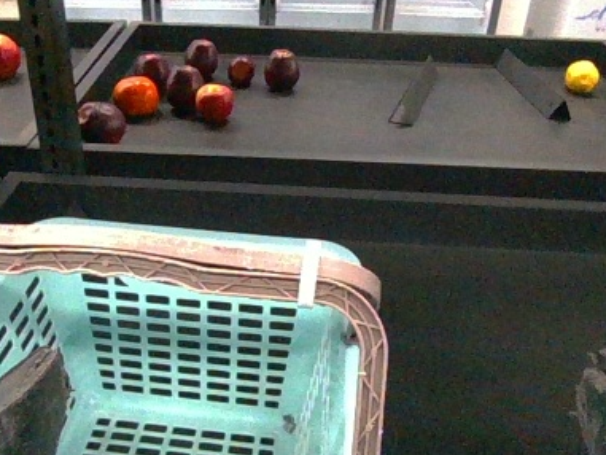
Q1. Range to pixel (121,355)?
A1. The camera is 576 mm from pixel (121,355).

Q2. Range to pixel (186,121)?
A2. The camera is 1223 mm from pixel (186,121).

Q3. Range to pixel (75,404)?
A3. The camera is 91 mm from pixel (75,404).

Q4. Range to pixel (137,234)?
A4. The camera is 324 mm from pixel (137,234).

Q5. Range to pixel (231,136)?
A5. The camera is 1178 mm from pixel (231,136).

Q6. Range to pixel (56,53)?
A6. The camera is 768 mm from pixel (56,53).

